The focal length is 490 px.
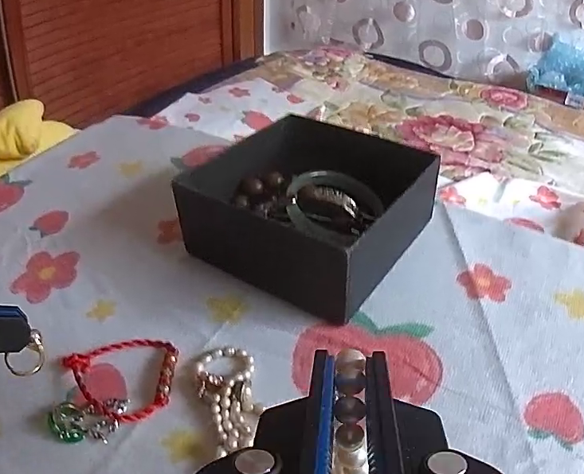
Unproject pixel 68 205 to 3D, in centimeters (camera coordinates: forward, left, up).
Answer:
(39.3, 19.4, 2.7)

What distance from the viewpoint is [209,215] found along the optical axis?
0.959 ft

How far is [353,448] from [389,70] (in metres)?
1.454

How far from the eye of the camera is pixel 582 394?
222 mm

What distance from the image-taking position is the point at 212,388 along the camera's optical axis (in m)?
0.236

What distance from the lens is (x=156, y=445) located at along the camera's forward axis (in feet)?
0.711

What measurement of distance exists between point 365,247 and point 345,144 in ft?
0.404

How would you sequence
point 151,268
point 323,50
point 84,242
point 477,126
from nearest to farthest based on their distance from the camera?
point 151,268
point 84,242
point 477,126
point 323,50

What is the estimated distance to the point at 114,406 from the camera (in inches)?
9.19

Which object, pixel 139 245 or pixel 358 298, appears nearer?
pixel 358 298

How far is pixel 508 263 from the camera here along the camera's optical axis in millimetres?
313

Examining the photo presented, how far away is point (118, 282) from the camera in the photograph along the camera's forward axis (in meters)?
0.313

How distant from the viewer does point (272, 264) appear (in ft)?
0.918

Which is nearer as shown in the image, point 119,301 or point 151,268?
point 119,301

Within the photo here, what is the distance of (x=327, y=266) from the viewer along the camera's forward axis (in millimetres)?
254

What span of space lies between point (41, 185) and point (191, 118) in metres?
0.633

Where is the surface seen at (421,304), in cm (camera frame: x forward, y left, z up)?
(28.6, -7.8, -4.1)

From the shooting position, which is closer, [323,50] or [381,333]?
[381,333]

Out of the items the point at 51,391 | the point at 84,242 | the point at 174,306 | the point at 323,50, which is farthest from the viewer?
the point at 323,50

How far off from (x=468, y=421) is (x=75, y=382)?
0.211 metres

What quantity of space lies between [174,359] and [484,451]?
16.7 cm

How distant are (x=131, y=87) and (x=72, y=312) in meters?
1.000

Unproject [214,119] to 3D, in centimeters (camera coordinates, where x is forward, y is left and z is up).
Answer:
(103.8, 17.1, 25.4)
